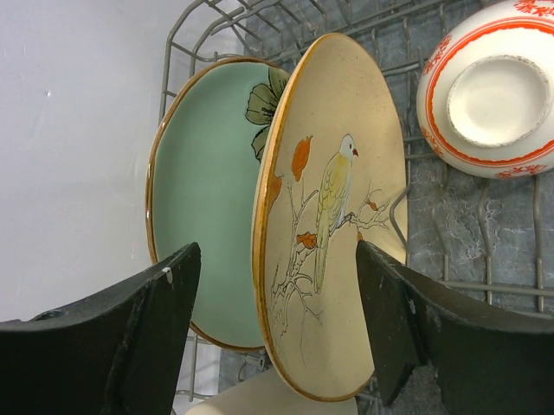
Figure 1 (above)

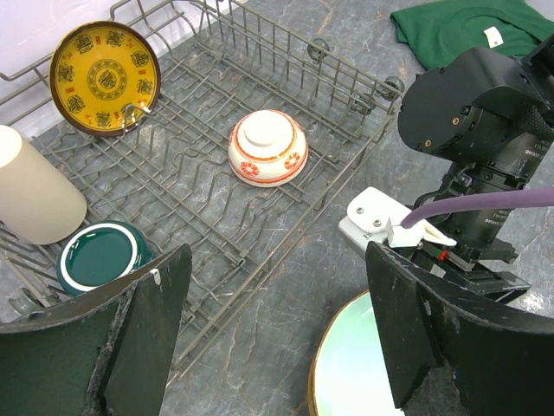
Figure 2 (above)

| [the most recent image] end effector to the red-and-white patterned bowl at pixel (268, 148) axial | 25 cm. |
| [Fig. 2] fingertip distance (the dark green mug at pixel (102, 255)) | 25 cm. |
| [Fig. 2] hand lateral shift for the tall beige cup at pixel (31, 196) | 26 cm to the left. |
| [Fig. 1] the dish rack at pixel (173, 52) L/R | Left. |
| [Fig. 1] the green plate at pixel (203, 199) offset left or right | 5 cm to the left. |
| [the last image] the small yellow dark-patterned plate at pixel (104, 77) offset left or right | 24 cm to the left. |
